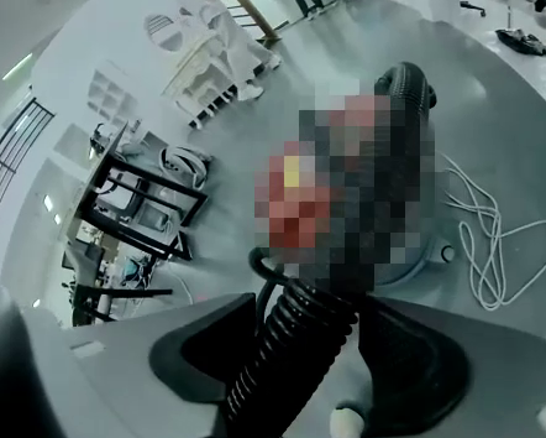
Prompt: Tell me how far it is between the point at x=381, y=62 and the point at x=237, y=269.
A: 6.56 m B: 1.45 m C: 13.94 m D: 3.09 m
Response: B: 1.45 m

Prompt: Which is more close to camera, the point at x=237, y=269 or the point at x=211, y=51?
A: the point at x=211, y=51 B: the point at x=237, y=269
Response: B: the point at x=237, y=269

Prompt: Going by depth from the camera, is the point at x=361, y=41 the nearer one relative to the point at x=271, y=63?
A: Yes B: No
Response: A: Yes

